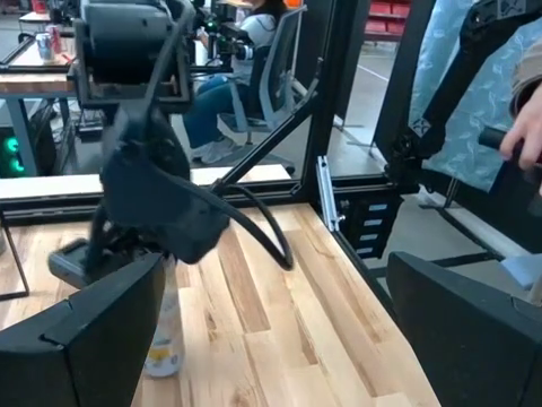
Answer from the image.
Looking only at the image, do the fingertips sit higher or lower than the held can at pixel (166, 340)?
higher
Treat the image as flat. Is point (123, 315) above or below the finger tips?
below
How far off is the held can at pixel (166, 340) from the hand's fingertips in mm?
349
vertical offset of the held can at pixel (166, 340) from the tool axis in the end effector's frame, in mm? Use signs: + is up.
-230
